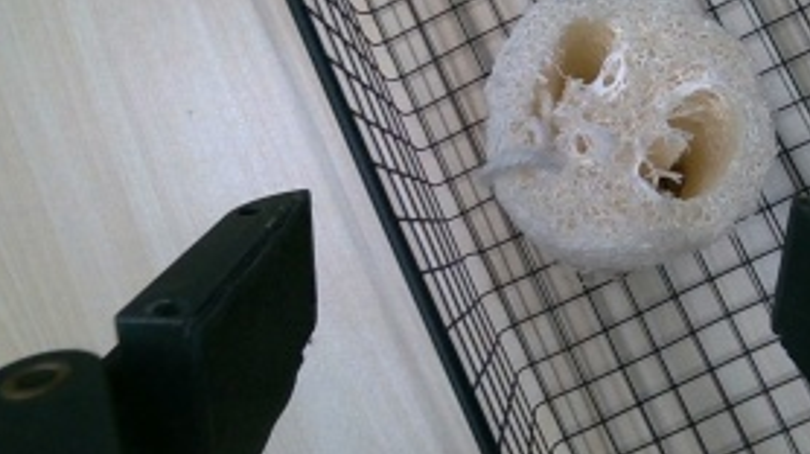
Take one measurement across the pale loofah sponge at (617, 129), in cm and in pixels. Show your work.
Actual span ≈ 5.8 cm
Endpoints: (489, 125), (774, 135)
Span in pixels = √((774 - 489)² + (135 - 125)²) = 285 px
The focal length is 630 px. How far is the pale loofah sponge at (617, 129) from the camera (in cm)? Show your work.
Distance = focal length · actual span / span in pixels = 630 · 5.8 / 285 = 12.8 cm
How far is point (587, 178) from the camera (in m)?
0.12
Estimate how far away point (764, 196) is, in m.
0.20
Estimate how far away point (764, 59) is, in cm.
20.5
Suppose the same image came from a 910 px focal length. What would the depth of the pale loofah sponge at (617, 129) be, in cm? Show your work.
Distance = focal length · actual span / span in pixels = 910 · 5.8 / 285 = 18.5 cm
